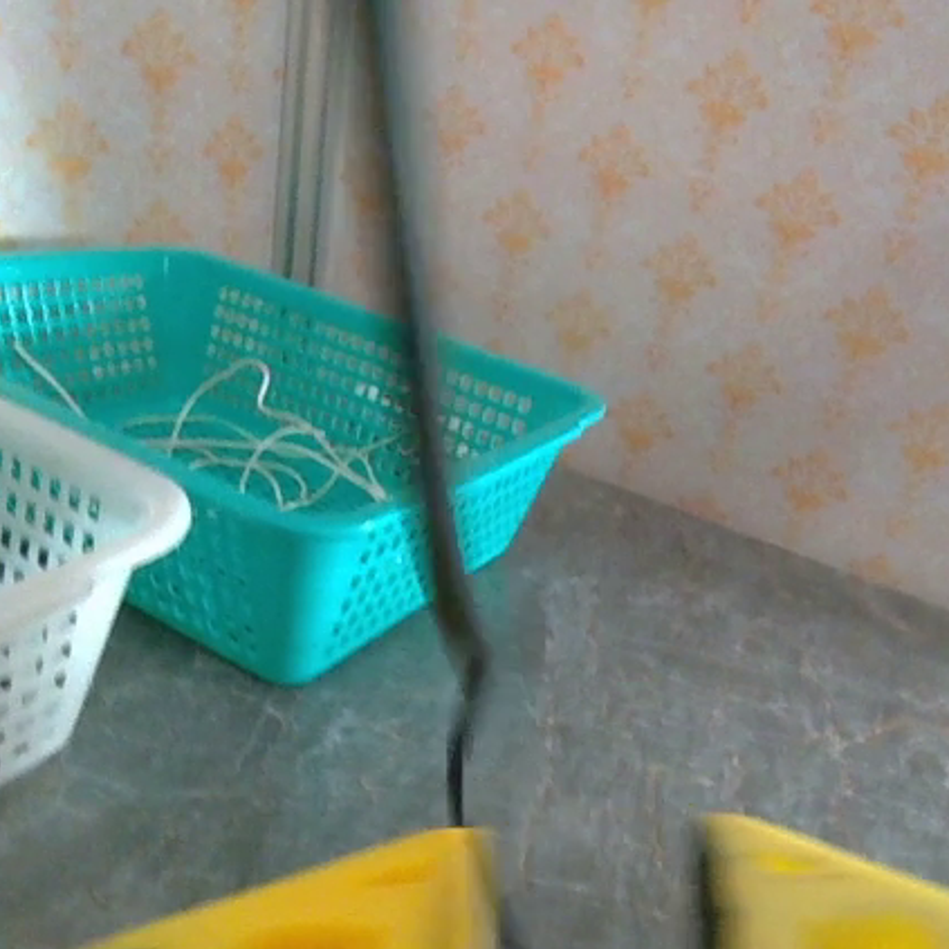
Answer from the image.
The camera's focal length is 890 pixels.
Keeping the teal basket at pixel (x=274, y=588) fixed, does the gripper need to slide rightward to come in line with it? Write 1 for yes and 0 for no. 0
Would a 110 millimetres forward shift leave the gripper's fingertips beyond the teal basket at pixel (x=274, y=588)? Write 1 for yes and 0 for no. 0
